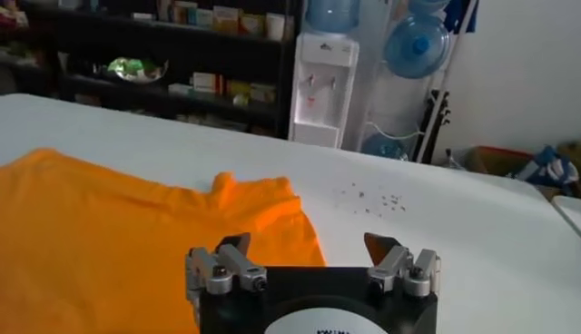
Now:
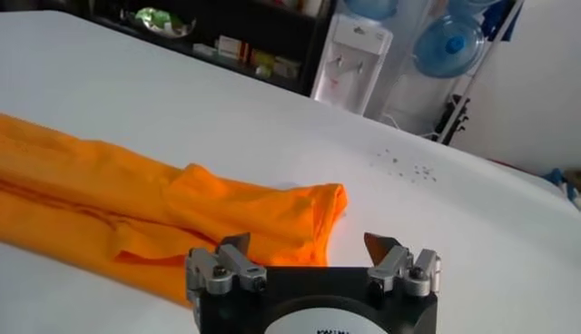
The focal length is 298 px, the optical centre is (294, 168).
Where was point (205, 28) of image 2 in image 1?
[179, 67]
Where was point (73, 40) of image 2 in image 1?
[29, 123]
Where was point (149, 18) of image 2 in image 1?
[121, 68]
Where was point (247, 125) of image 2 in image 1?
[206, 187]
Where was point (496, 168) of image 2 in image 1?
[470, 178]
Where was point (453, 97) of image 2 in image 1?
[432, 93]
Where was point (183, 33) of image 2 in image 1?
[157, 76]
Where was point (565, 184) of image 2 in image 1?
[559, 161]
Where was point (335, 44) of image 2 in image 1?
[304, 63]
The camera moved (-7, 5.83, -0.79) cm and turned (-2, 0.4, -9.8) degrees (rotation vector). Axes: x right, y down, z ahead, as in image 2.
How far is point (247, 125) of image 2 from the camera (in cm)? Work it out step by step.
Same point in image 1: (206, 187)
Lens distortion: small
Corrected for the turn = (206, 187) rotated by (2, -0.4, 9.8) degrees = (203, 161)
Parallax in x = 203 - 247 = -44 px
Pixels from centre = 203 - 294 = -91 px
Depth = (focal length * move right - pixels from centre * move ahead) / parallax = (298 * (-7) - (-91) * (-0.79)) / (-44) = (-2086 - 71.89) / (-44) = -2157.89 / (-44) = 49.0 cm
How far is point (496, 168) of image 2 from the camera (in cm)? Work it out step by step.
Same point in image 1: (470, 178)
Lens distortion: small
Corrected for the turn = (470, 178) rotated by (2, -0.4, 9.8) degrees = (463, 197)
Parallax in x = 463 - 496 = -33 px
Pixels from centre = 463 - 294 = 169 px
Depth = (focal length * move right - pixels from centre * move ahead) / parallax = (298 * (-7) - 169 * (-0.79)) / (-33) = (-2086 - (-133.51)) / (-33) = -1952.49 / (-33) = 59.2 cm
